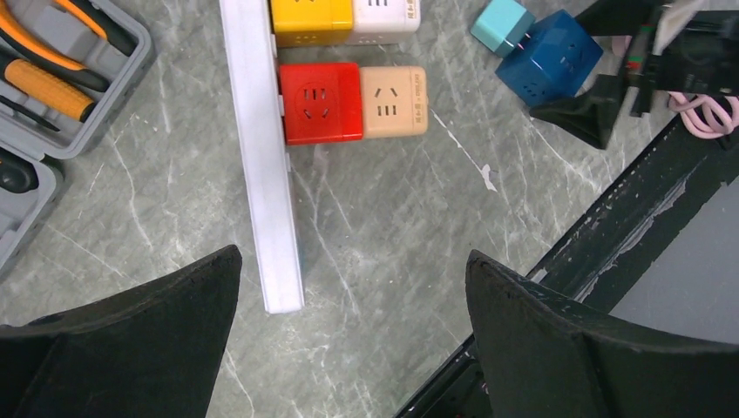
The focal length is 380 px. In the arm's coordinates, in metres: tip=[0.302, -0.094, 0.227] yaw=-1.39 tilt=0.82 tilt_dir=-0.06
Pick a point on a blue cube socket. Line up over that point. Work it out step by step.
Blue cube socket: pixel (545, 70)
Spot straight below the gripper: (307, 207)
Offset right in the picture ≈ 0.214 m
Offset up in the picture ≈ 0.131 m
Picture right, in the arm's axes = (cos(yaw), sin(yaw)) = (cos(-1.39), sin(-1.39)) = (0.180, -0.984)
Picture up, in the arm's axes = (-sin(yaw), cos(yaw)) = (0.984, 0.180)
Move = offset right * picture right + offset up * picture up = 0.214 * (0.180, -0.984) + 0.131 * (0.984, 0.180) = (0.167, -0.187) m
New position = tip + move = (0.302, -0.094) + (0.167, -0.187) = (0.469, -0.281) m
Length of the move = sqrt(0.167^2 + (-0.187)^2) = 0.251 m
Lined up already (within 0.02 m)? 0.251 >= 0.02, so no
